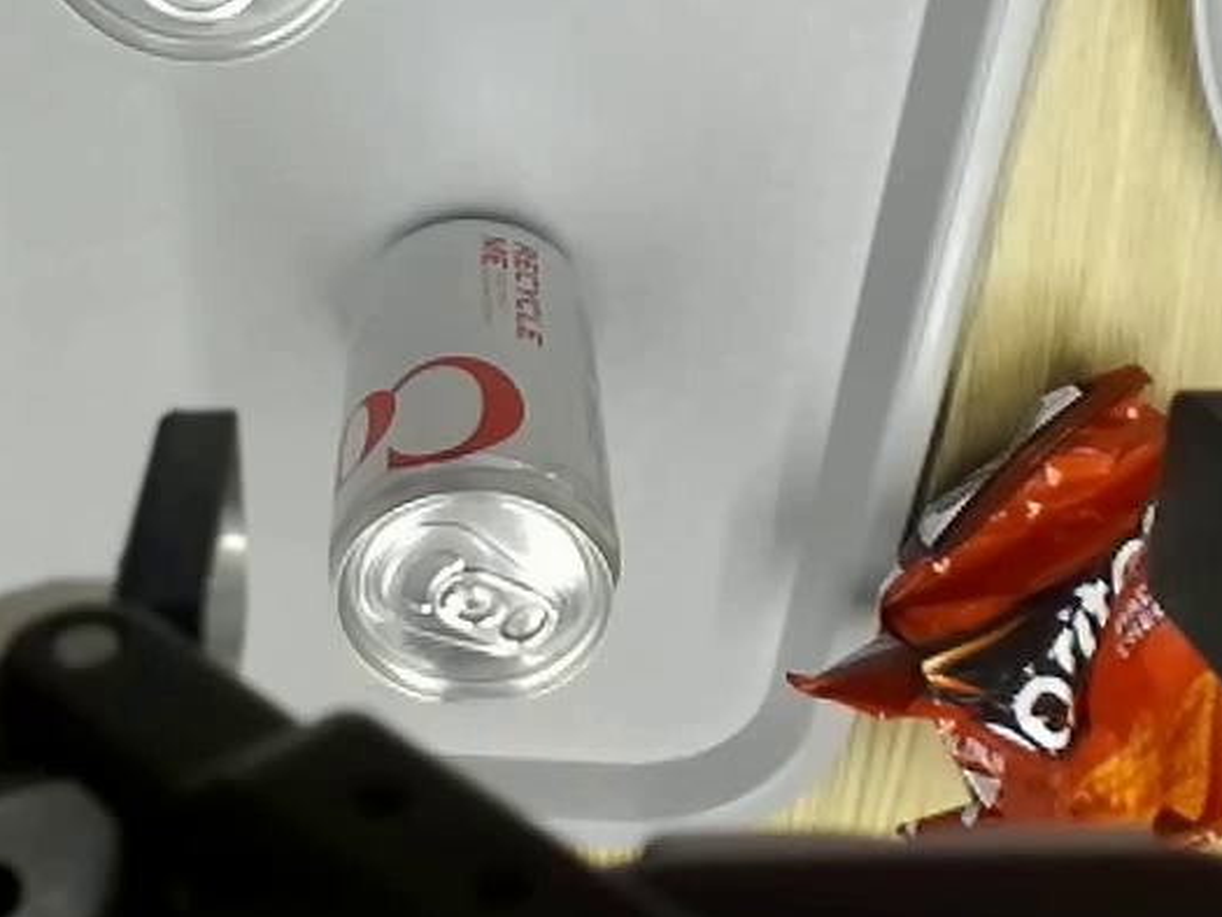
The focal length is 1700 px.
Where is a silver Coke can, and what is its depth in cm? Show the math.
Location: (473, 496)
Endpoints: (338, 458), (604, 458)
Apparent size = 604 - 338 = 266 px
Actual size: about 5.2 cm
Depth = focal length * actual size / apparent size = 1700 * 5.2 / 266 = 33.2 cm
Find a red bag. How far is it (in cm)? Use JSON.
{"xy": [1032, 652], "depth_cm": 37.9}
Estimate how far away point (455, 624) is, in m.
0.326
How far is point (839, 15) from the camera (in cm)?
37.1
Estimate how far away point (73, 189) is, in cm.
39.9
